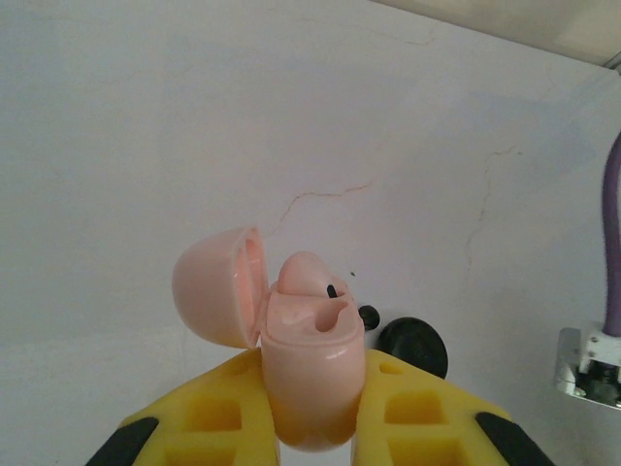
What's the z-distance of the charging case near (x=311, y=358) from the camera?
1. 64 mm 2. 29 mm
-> 1.
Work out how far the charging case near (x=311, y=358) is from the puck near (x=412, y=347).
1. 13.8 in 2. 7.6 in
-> 2.
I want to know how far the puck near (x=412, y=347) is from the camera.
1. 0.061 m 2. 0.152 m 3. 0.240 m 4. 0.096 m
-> 3.
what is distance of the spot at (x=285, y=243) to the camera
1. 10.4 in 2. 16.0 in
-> 1.
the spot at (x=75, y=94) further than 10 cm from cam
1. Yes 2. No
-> 1.
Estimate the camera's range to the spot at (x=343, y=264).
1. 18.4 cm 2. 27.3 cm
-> 2.
